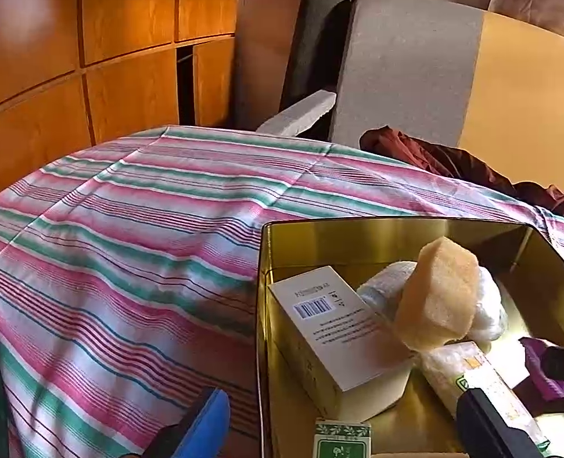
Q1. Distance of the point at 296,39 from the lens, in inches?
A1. 42.4 in.

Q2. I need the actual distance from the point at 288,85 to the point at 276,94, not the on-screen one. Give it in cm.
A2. 15.4 cm.

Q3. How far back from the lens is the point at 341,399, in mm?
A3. 168 mm.

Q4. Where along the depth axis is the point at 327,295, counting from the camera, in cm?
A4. 22.9 cm.

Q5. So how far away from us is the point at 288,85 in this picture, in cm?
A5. 113.6 cm.

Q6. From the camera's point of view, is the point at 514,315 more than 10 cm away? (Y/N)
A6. Y.

